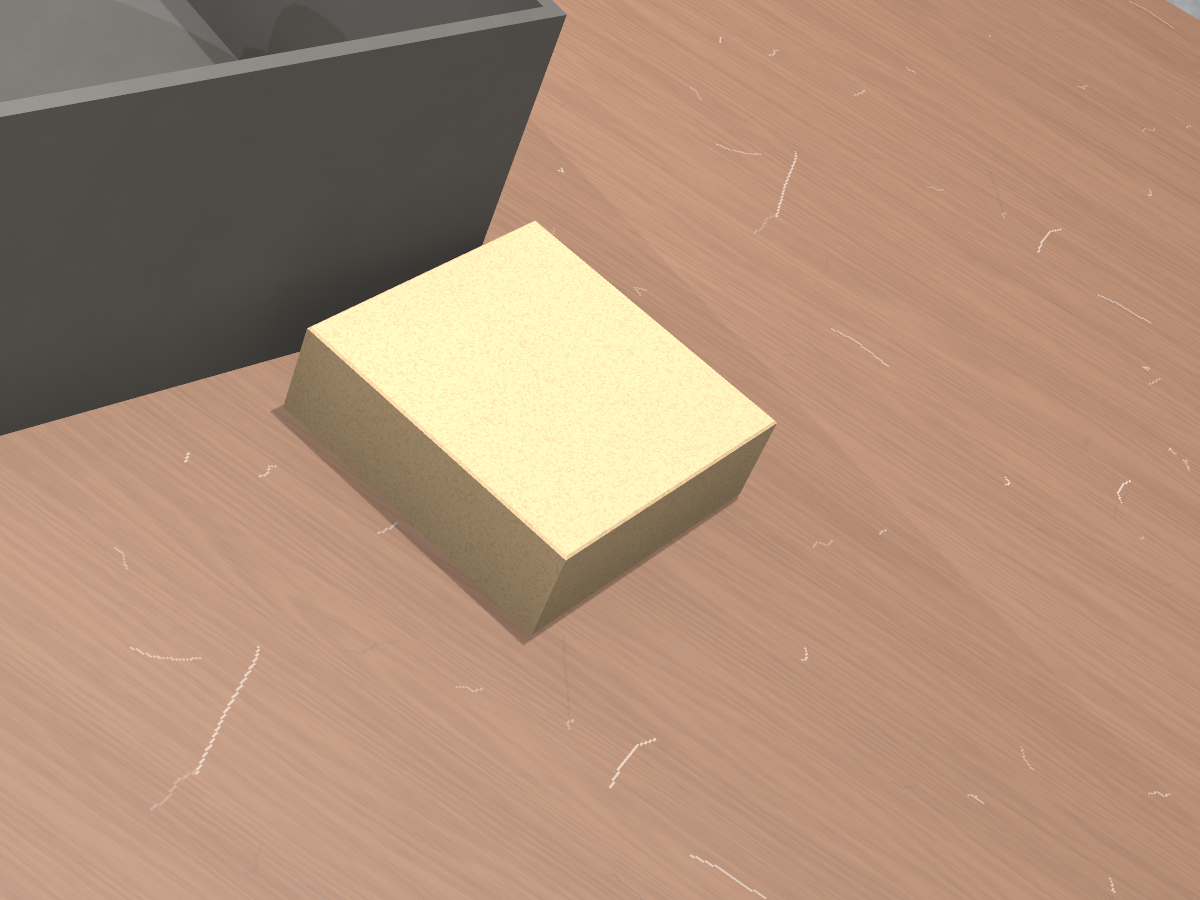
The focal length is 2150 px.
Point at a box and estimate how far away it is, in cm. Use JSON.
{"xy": [527, 420], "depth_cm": 64.1}
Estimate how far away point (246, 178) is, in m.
0.605
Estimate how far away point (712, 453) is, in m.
0.657
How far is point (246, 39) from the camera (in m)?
0.767
